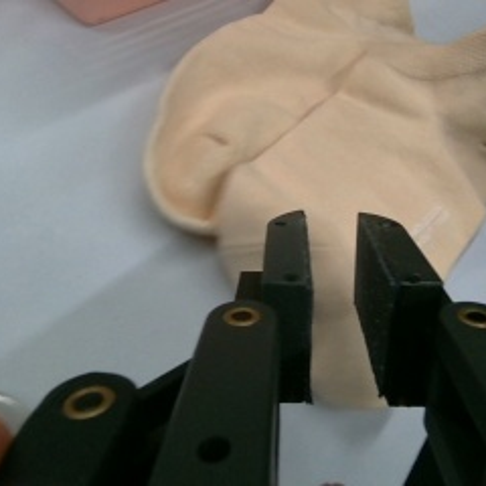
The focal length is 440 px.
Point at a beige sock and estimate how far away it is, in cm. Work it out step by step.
Pixel: (333, 118)
Endpoints: (184, 61), (464, 244)
Size in pixels = √((464 − 184)² + (244 − 61)²) = 334 px
Physical size ≈ 13.0 cm
Distance = focal length × physical size ÷ size in pixels = 440 × 13.0 ÷ 334 = 17.1 cm
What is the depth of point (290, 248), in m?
0.09
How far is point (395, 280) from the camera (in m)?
0.08
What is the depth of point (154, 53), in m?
0.18
